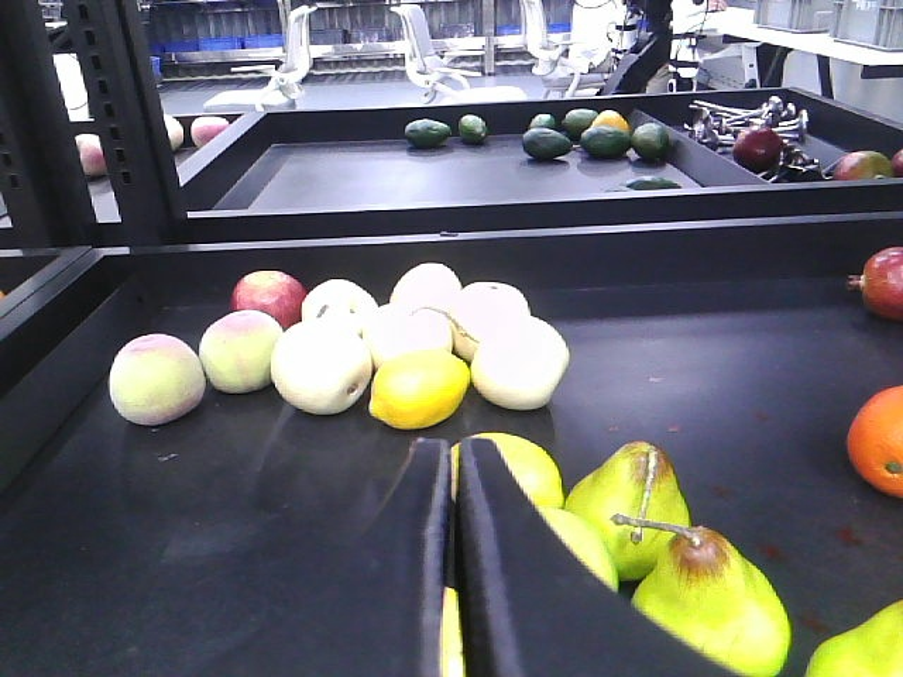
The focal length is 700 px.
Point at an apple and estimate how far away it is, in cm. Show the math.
Pixel: (158, 381)
Edges: (135, 339), (174, 418)
Apparent size = √((174 - 135)² + (418 - 339)²) = 88 px
Physical size ≈ 7.9 cm
Depth = focal length · physical size / apparent size = 700 · 7.9 / 88 = 62.8 cm
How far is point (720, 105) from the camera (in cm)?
156.7
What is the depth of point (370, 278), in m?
0.83
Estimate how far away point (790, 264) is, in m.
0.83
